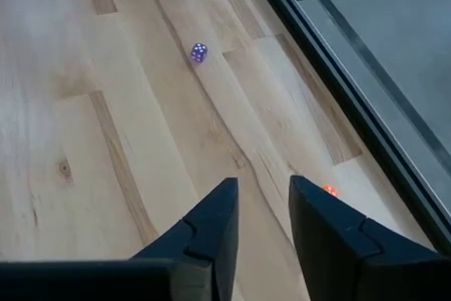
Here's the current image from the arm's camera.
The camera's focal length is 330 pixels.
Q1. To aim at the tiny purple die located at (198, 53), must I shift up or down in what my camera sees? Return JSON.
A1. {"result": "up"}

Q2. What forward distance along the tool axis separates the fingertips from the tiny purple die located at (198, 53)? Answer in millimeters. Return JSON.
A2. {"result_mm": 252}

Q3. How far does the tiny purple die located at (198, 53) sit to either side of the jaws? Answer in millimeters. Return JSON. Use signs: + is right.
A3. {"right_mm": -52}

